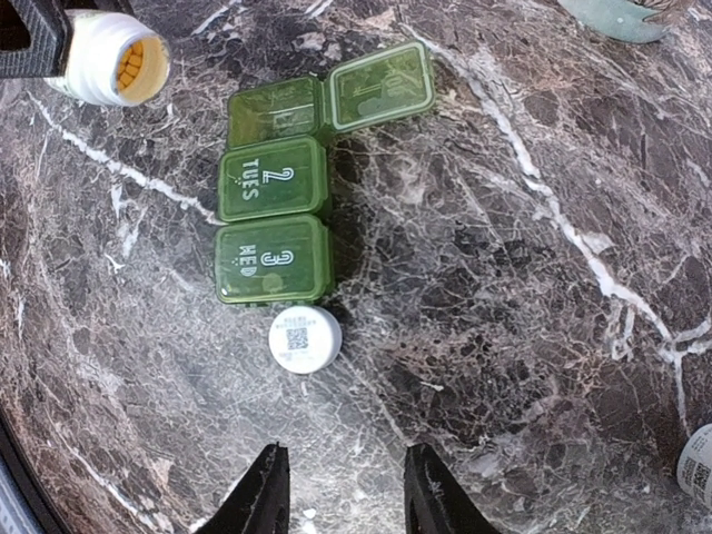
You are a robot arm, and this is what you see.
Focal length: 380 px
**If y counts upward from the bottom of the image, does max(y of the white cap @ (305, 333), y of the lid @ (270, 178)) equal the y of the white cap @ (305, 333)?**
No.

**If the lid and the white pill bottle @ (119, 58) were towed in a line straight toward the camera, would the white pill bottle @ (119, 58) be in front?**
Yes.

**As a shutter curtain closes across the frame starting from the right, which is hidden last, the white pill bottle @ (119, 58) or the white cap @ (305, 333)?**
The white pill bottle.

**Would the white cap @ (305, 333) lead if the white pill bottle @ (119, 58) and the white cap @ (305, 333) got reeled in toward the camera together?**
No.

